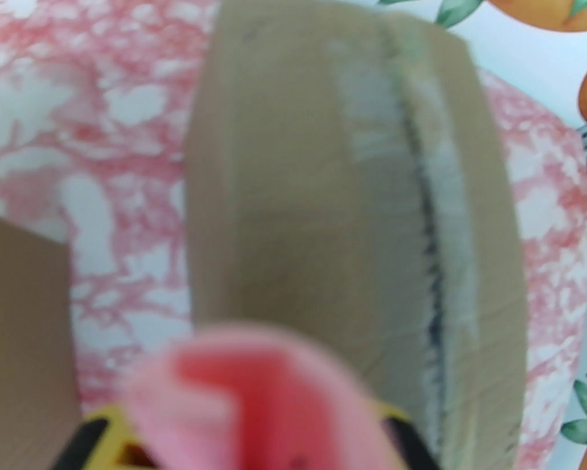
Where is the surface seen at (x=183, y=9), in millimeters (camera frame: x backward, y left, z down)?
(-293, 97, -206)

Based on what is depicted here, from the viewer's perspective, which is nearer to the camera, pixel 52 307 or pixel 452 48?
pixel 452 48

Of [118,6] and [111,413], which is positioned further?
[118,6]

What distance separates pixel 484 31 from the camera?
0.35 metres

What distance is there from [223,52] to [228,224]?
0.193 ft

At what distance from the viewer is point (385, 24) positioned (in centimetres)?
13.3

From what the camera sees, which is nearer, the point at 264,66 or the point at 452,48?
the point at 264,66

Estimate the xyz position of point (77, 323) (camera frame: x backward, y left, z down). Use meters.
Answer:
(-0.237, 0.153, 0.069)

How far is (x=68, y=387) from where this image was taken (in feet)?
0.69

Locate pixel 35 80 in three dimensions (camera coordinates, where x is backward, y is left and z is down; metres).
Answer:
(-0.246, 0.219, -0.129)

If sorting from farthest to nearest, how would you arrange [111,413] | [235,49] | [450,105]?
[450,105], [235,49], [111,413]

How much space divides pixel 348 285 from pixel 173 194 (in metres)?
0.19

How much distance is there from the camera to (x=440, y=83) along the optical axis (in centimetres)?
13.9

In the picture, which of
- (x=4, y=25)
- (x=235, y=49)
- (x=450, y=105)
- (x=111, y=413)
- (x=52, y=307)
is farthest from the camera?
(x=4, y=25)

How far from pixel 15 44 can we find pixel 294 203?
0.33m

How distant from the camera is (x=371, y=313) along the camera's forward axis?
11.6 centimetres

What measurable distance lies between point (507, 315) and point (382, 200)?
0.08 meters

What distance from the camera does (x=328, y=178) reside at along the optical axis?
4.63 inches

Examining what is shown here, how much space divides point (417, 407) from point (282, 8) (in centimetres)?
15.2

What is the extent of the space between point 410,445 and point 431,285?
72 millimetres

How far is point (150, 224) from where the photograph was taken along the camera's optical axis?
0.861ft

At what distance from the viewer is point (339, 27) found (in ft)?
0.41

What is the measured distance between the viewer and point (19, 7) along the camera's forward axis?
0.24 metres
